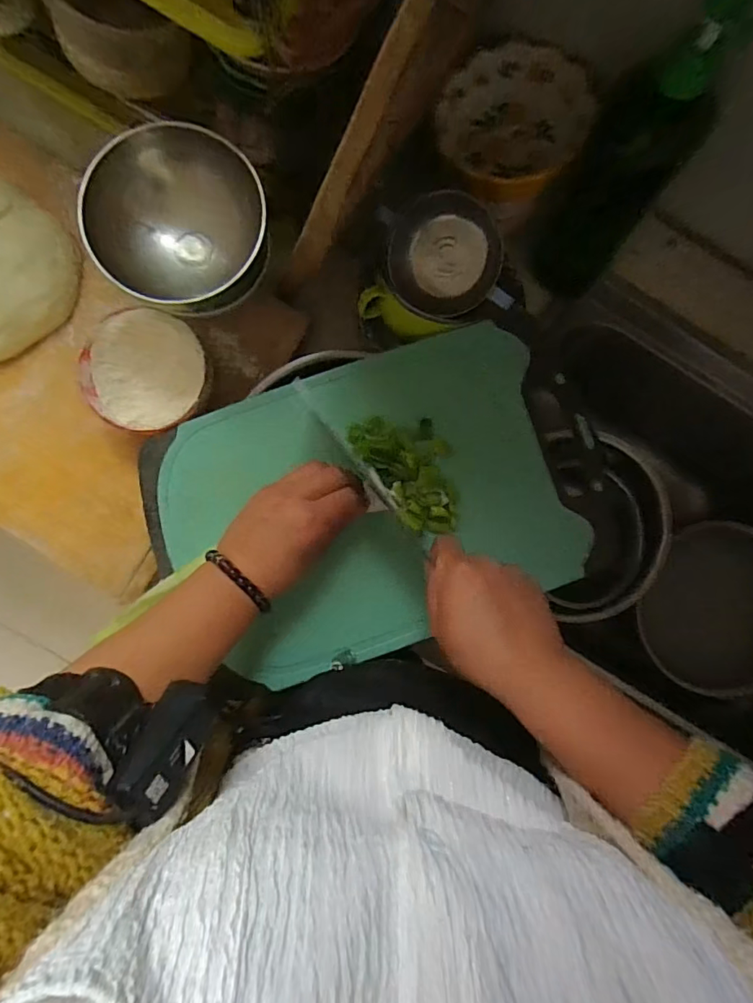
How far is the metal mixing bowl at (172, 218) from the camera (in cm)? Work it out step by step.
Edges: (174, 120), (174, 314)
Physical size: about 16.4 cm
Apparent size = 314 - 120 = 194 px
Focal length: about 500 px
Depth = focal length * physical size / apparent size = 500 * 16.4 / 194 = 42.3 cm
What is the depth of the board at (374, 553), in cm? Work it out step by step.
Edges: (171, 567), (536, 435)
Physical size: about 37.6 cm
Apparent size = sqrt((536 - 171)^2 + (567 - 435)^2) = 388 px
Depth = focal length * physical size / apparent size = 500 * 37.6 / 388 = 48.5 cm
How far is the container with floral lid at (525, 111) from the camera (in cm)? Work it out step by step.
Edges: (577, 61), (463, 179)
Physical size: about 15.7 cm
Apparent size = sqrt((577 - 463)^2 + (179 - 61)^2) = 164 px
Depth = focal length * physical size / apparent size = 500 * 15.7 / 164 = 47.9 cm
